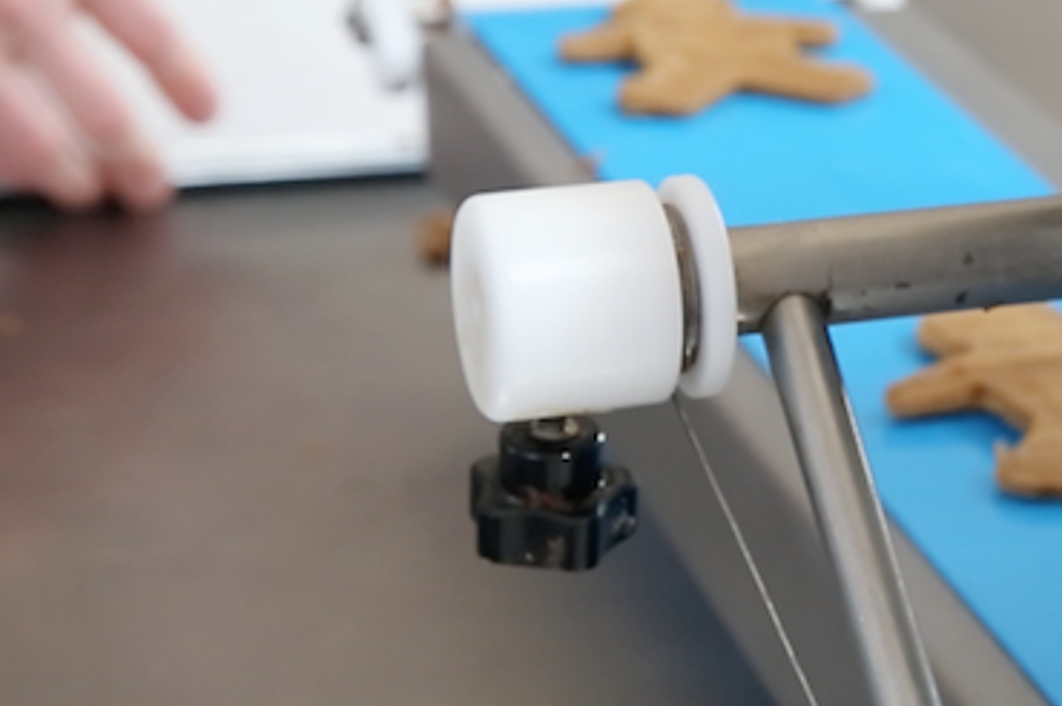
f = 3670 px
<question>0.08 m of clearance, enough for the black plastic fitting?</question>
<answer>yes</answer>
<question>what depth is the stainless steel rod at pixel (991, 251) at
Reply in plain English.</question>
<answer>0.874 m, roughly.</answer>
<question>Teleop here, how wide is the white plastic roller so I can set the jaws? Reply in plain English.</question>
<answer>About 0.050 m, judging by the image.</answer>
